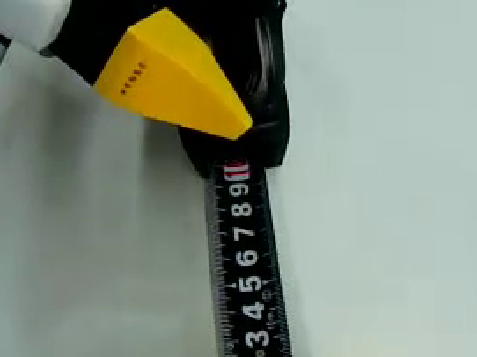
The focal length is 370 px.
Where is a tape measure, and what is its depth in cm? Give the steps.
Location: (256, 350)
Opposite edges: (216, 300), (282, 290)
Span in pixels = √((282 - 216)² + (300 - 290)²) = 67 px
Actual span ≈ 2.3 cm
Depth = focal length · actual span / span in pixels = 370 · 2.3 / 67 = 12.7 cm
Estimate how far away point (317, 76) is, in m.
0.188
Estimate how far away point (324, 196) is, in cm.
15.8
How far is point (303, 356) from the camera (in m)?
0.130
